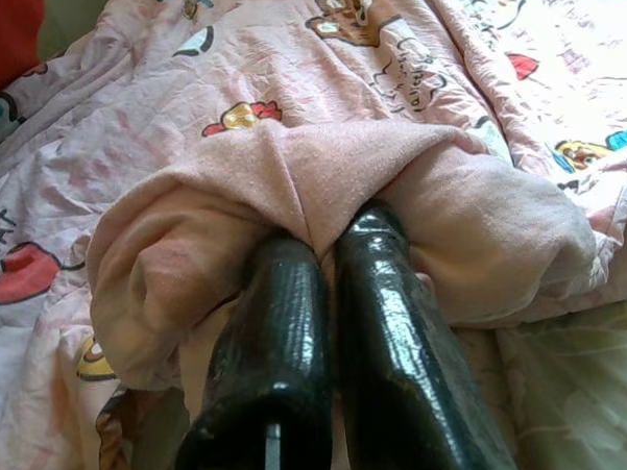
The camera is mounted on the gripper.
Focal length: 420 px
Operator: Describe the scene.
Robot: Two shiny black gripper fingers reach down into a bunched-up piece of plain pale pink fabric. It lies on pink bedding printed with colourful cartoon designs, with a pale green cloth at the lower right and something red in the upper left corner.
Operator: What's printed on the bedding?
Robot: Colourful cartoon designs and some lettering
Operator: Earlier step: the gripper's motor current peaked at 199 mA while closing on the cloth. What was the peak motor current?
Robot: 199 mA
Operator: The quilt at (324, 168) is how far from the camera, in centimeters? Tell me briefly.
Robot: Looks like 9.5 cm.
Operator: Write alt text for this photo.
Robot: A gripper with glossy black fingers presses into soft pink fabric on cartoon-print bedding.
